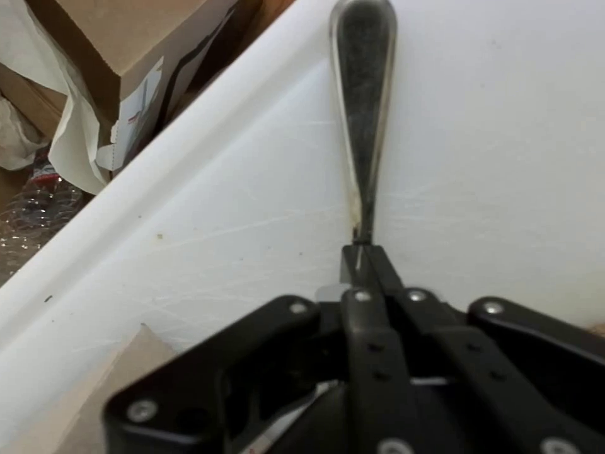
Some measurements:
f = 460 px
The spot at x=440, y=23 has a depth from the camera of 0.16 metres.
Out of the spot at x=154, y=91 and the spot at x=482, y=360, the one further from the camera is the spot at x=154, y=91.
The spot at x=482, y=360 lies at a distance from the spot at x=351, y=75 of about 0.10 metres.
